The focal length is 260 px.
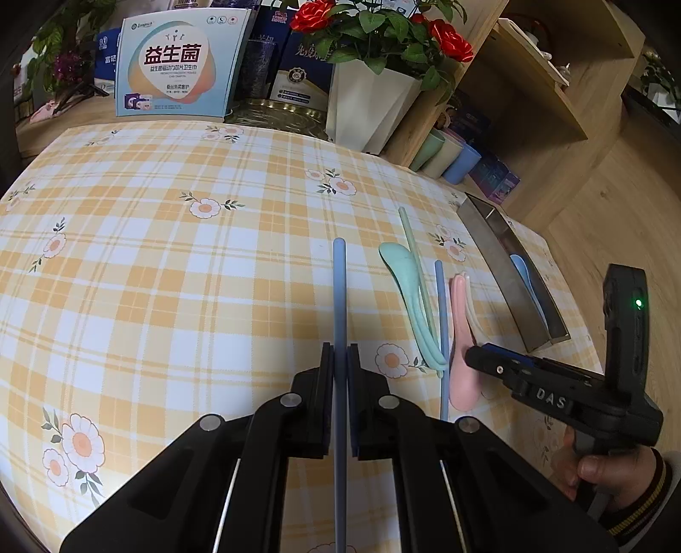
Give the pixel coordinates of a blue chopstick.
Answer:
(339, 289)

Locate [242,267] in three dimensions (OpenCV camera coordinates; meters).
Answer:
(-0.076, -0.012, 0.199)

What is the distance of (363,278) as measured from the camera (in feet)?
0.786

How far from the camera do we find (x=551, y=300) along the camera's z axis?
30.4 centimetres

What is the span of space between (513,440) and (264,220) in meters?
0.337

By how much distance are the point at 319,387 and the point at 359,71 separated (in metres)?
0.432

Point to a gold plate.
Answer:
(277, 115)

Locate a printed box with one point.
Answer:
(179, 64)

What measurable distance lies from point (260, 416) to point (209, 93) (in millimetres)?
540

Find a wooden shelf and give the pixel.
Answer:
(532, 85)

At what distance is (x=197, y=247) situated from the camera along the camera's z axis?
0.633 feet

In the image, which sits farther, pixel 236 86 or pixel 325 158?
pixel 236 86

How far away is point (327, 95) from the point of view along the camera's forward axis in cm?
54.2

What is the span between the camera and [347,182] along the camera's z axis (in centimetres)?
33.6

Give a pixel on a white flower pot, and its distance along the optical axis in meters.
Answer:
[370, 102], 0.357 meters

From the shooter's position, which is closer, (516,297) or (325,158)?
(516,297)

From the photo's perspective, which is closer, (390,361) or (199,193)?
(390,361)

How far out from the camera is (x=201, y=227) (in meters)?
0.206

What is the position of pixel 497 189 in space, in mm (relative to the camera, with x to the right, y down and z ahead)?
(455, -267, 614)

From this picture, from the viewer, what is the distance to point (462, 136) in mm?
653

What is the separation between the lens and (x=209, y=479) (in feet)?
0.148

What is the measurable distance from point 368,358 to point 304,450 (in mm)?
132
